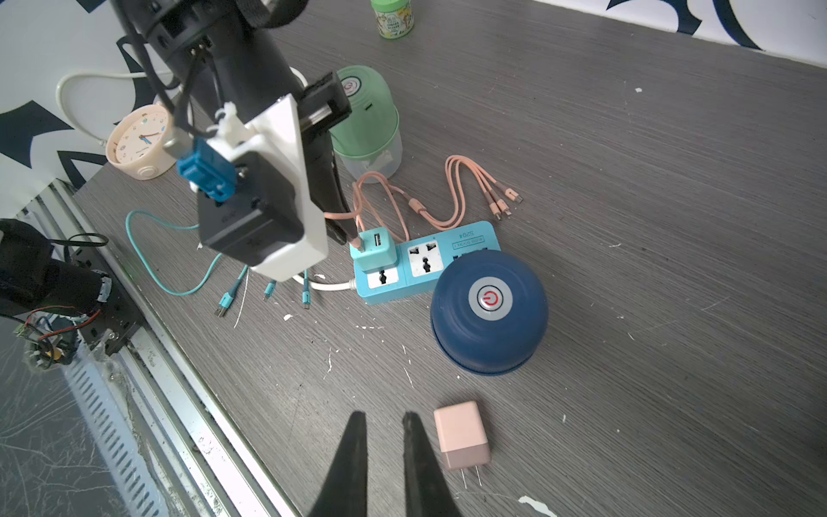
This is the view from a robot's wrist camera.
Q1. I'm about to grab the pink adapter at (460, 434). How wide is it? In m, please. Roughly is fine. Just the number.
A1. 0.04

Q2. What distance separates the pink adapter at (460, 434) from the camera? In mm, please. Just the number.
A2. 253

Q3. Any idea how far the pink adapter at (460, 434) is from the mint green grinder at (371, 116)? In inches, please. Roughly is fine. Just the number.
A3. 12

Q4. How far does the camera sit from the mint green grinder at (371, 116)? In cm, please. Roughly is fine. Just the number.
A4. 30

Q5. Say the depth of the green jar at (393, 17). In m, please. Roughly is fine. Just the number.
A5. 0.46

